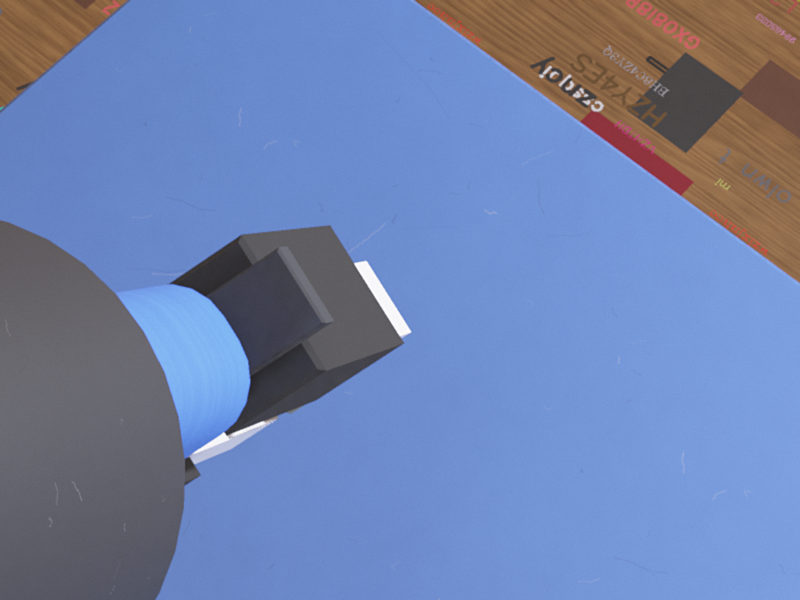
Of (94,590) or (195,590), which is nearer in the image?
(94,590)

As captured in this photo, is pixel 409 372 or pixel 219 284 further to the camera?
pixel 409 372

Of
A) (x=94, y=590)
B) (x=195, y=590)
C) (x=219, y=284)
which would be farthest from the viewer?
(x=195, y=590)

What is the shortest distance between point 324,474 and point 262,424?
0.464 ft

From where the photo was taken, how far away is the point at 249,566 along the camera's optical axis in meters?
0.609

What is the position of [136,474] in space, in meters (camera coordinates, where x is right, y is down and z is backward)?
(-0.035, 0.023, -0.284)

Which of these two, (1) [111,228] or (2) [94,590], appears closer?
(2) [94,590]

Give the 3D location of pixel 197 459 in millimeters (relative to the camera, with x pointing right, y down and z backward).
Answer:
(-43, 34, -463)

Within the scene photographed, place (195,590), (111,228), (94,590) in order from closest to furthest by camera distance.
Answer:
(94,590), (195,590), (111,228)

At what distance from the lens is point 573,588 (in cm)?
60.8

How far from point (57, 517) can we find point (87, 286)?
0.159ft

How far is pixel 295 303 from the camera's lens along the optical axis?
36.5 centimetres

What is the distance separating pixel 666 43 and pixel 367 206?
1.178 meters

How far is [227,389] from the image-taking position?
0.351 metres

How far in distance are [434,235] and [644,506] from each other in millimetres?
107

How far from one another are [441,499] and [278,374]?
252 mm

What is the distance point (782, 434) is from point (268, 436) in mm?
150

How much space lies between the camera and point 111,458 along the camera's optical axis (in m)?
0.277

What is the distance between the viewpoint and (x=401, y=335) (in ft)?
1.565

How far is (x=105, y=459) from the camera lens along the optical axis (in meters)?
0.275

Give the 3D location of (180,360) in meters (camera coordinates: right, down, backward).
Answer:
(-0.034, 0.009, -0.333)

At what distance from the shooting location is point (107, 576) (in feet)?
0.911

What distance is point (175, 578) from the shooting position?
1.991 ft
